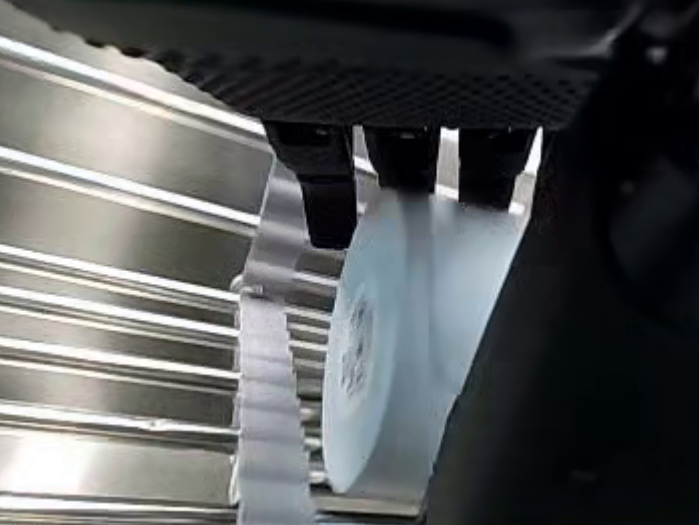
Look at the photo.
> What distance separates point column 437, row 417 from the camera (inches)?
From the lens, point column 437, row 417 is about 4.3 in away.
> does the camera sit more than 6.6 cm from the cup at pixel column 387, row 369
yes
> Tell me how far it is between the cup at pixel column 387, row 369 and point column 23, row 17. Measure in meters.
The cup at pixel column 387, row 369 and point column 23, row 17 sit about 0.225 m from each other.
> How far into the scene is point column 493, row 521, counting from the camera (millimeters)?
Point column 493, row 521 lies at roughly 65 mm from the camera.
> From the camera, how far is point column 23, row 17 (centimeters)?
The distance between the lens and point column 23, row 17 is 26.2 cm.
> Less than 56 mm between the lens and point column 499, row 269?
no
